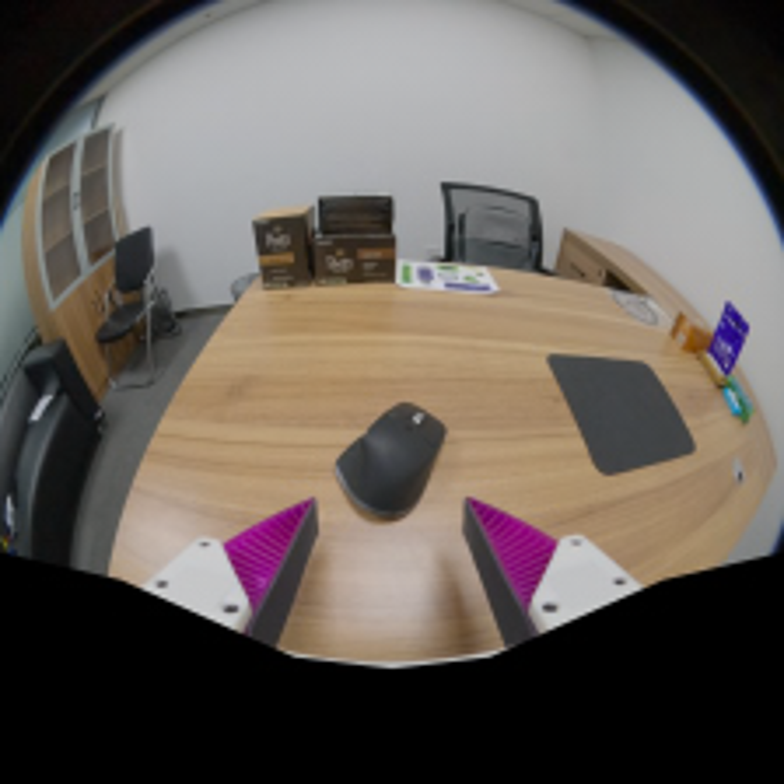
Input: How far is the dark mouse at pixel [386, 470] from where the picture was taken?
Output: It's about 237mm away.
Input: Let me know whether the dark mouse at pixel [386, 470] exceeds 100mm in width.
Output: no
